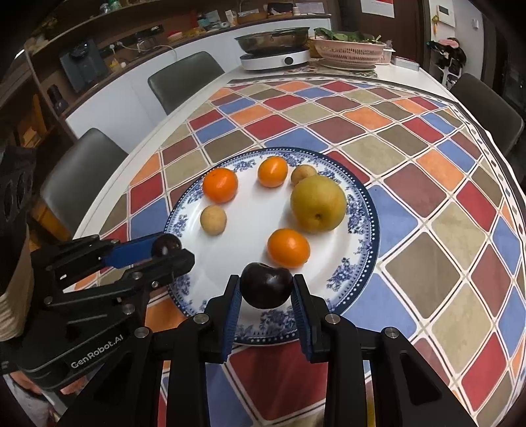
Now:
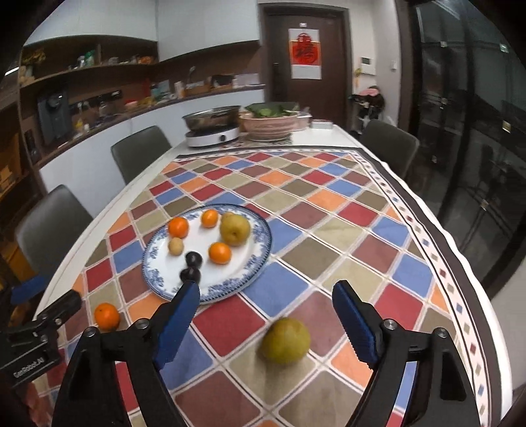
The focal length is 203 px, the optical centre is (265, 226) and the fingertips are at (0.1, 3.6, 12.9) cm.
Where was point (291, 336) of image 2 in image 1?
out of view
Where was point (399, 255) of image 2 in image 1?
[510, 288]
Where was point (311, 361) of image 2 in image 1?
out of view
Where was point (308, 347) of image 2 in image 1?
out of view
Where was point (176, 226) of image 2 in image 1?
[217, 184]
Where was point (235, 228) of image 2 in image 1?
[322, 205]
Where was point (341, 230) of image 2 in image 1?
[463, 228]
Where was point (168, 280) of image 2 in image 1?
[197, 283]
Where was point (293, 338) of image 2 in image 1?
out of view
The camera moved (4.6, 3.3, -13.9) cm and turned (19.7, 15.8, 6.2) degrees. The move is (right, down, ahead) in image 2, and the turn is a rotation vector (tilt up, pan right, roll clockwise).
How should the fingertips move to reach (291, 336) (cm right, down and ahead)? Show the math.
Same point in image 1: out of view, so can't triangulate
Estimated depth ~ 16.1 cm
Right of the camera ~ 2.3 cm
Down from the camera ~ 9.8 cm
Offset = (right, down, depth) - fingertips = (2.3, 9.8, 16.1) - (0.1, 3.6, 12.9) = (2.2, 6.2, 3.2) cm
Between the fingers? no
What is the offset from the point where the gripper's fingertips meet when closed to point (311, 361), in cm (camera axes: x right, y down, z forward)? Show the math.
Same point in image 1: out of view, so can't triangulate
Estimated depth ~ 17.5 cm
Right of the camera ~ 4.8 cm
Down from the camera ~ 14.1 cm
Offset = (right, down, depth) - fingertips = (4.8, 14.1, 17.5) - (0.1, 3.6, 12.9) = (4.7, 10.5, 4.6) cm
Between the fingers? no
